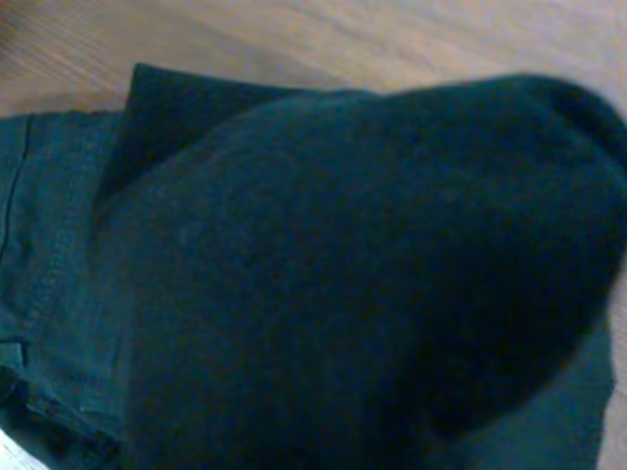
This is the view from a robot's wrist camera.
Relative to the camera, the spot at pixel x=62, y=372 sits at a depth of 22.4 cm.
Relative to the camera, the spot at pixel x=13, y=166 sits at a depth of 25.7 cm.
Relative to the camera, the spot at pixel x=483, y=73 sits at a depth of 29.0 cm.
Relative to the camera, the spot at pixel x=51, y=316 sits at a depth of 22.9 cm.
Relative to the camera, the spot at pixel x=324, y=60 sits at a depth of 29.7 cm.
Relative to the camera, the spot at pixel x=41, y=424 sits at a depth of 22.4 cm.
